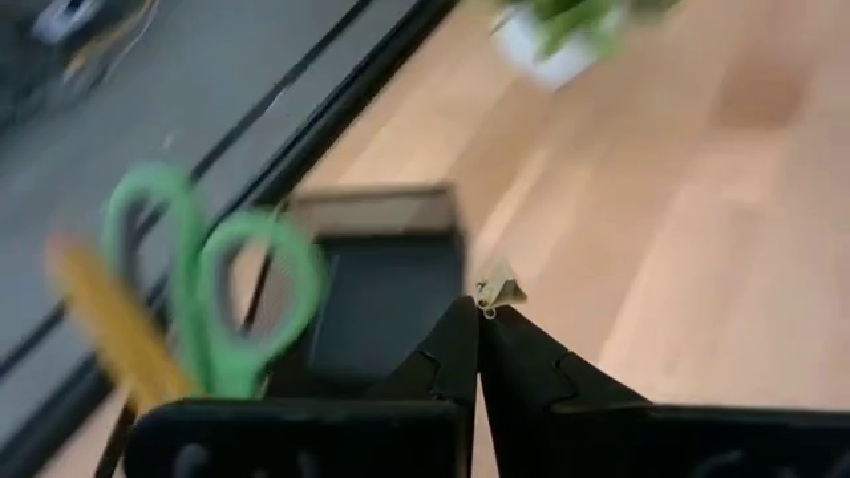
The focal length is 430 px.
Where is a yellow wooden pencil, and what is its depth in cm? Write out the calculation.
Position in the image: (108, 311)
Edge pixels: (91, 336), (140, 305)
Apparent span = sqrt((140 - 91)^2 + (336 - 305)^2) = 58 px
Physical span ≈ 1.9 cm
Distance from the camera = focal length * physical span / apparent span = 430 * 1.9 / 58 = 14.1 cm
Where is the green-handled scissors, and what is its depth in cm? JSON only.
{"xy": [226, 359], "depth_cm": 14.7}
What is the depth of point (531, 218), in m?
0.278
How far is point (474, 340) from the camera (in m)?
0.083
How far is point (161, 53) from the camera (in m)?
2.268
